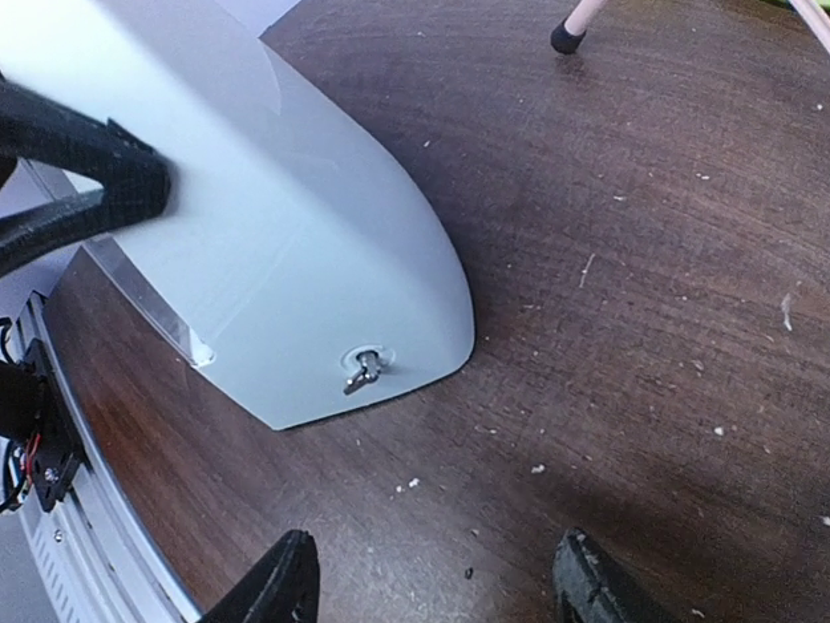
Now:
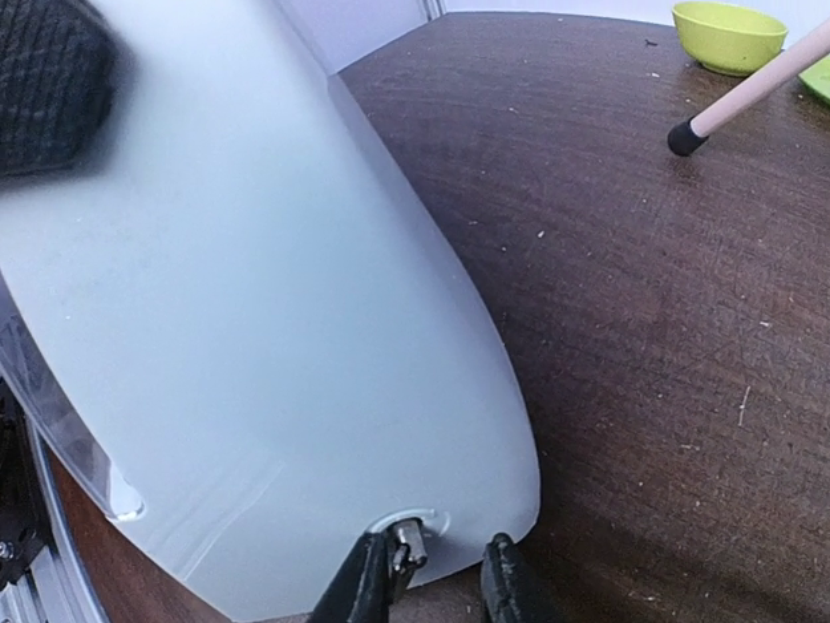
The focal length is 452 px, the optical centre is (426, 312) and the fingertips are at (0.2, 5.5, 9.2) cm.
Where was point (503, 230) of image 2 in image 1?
[398, 144]
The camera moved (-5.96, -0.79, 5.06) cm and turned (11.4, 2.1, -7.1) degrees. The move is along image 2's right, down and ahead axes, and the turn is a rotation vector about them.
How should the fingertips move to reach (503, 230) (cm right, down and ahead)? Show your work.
Match in image 1: (398, 144)
Lens distortion: small
Corrected for the turn = (398, 144) rotated by (-11.4, -2.1, 7.1) degrees = (398, 237)
Parallax in x = 398 - 503 = -105 px
Pixels from centre = 398 - 426 = -28 px
Depth = (focal length · move right - pixels from centre · move ahead) / parallax = (452 · (-5.96) - (-28) · 5.06) / (-105) = (-2693.92 - (-141.68)) / (-105) = -2552.24 / (-105) = 24.3 cm
Right of the camera ≈ 4.3 cm
Down from the camera ≈ -4.5 cm
Offset = (right, down, depth) - fingertips = (4.3, -4.5, 24.3) - (0.2, 5.5, 9.2) = (4.1, -10.0, 15.1) cm
Between the fingers? no
